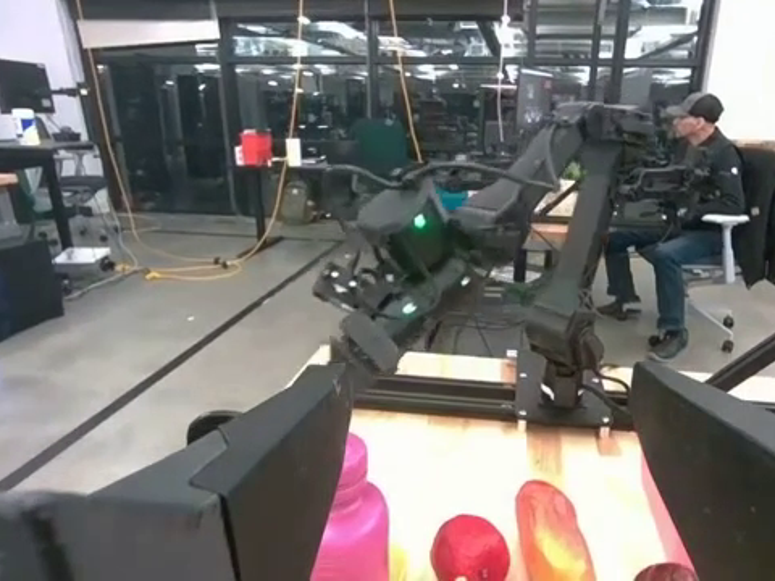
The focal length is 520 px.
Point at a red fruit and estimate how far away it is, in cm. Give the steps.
Pixel: (469, 549)
Endpoints: (431, 547), (507, 547)
Apparent size = 507 − 431 = 76 px
Actual size ≈ 6.3 cm
Distance from the camera = focal length × actual size ÷ apparent size = 520 × 6.3 ÷ 76 = 43.1 cm
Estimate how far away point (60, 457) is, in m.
1.917
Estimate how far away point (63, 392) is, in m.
2.344
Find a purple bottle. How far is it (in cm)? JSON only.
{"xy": [354, 547], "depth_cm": 35.0}
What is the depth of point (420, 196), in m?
0.459
